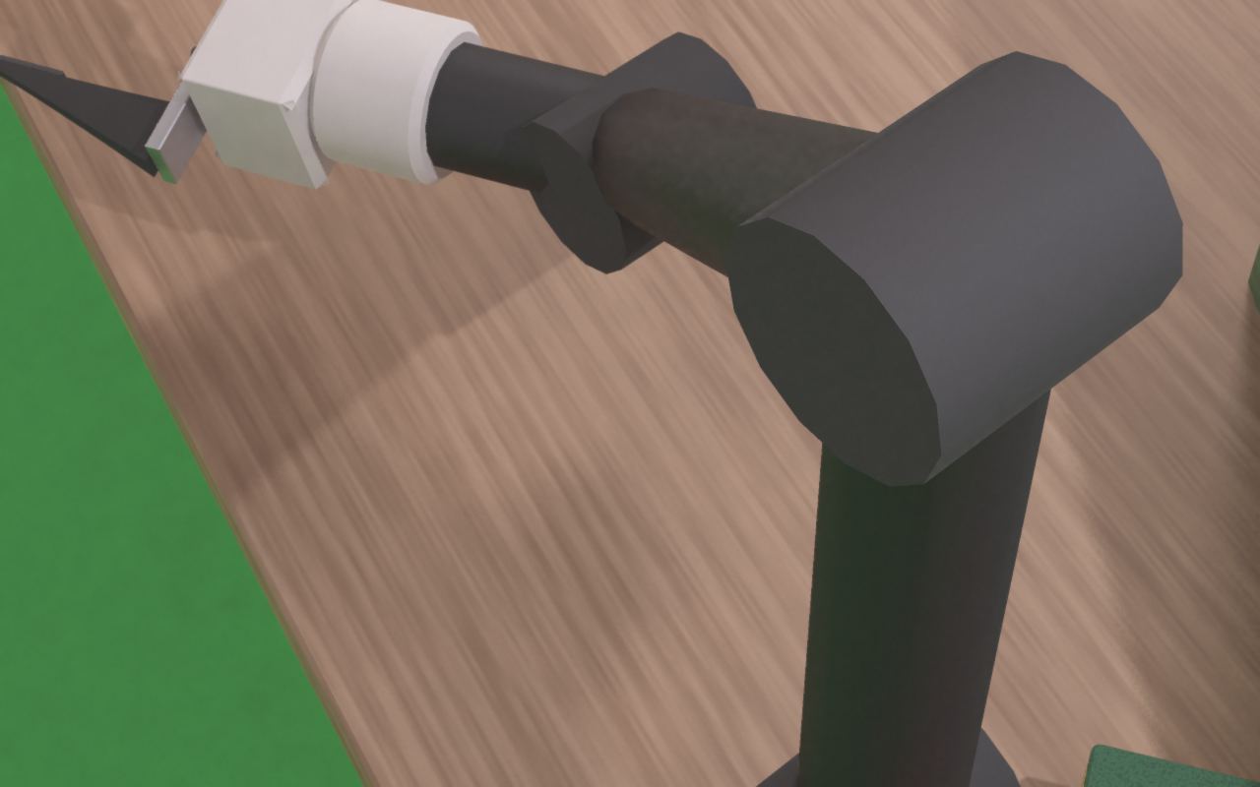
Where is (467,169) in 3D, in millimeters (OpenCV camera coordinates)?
(-55, -76, 785)

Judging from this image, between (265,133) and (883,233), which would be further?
(265,133)

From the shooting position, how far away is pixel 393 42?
77.5 centimetres

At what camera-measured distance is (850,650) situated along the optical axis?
515mm

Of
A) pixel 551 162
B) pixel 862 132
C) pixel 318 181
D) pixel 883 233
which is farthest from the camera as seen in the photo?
pixel 318 181

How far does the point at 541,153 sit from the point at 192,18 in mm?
263

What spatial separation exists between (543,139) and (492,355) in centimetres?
12.4

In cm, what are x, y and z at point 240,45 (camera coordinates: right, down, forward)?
(-13.2, -11.8, 78.7)

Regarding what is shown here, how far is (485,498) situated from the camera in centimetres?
81.8

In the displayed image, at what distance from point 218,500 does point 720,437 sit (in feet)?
0.61

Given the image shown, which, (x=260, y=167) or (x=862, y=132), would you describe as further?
(x=260, y=167)

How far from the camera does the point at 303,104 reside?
782mm

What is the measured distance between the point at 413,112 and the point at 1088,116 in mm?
388

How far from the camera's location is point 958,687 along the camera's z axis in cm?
52.4

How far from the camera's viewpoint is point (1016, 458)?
0.46m

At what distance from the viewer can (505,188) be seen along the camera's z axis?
2.962 ft

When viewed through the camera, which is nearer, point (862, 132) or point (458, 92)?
point (862, 132)

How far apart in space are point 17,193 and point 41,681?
1.597ft

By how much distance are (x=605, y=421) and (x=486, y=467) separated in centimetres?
4.7

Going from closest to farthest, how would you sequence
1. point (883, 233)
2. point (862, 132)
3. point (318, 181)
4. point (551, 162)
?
point (883, 233) < point (862, 132) < point (551, 162) < point (318, 181)

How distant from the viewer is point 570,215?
771 mm

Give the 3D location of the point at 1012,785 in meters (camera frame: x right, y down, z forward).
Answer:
(0.101, 0.104, 0.612)

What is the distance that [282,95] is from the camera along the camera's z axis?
77.4 centimetres
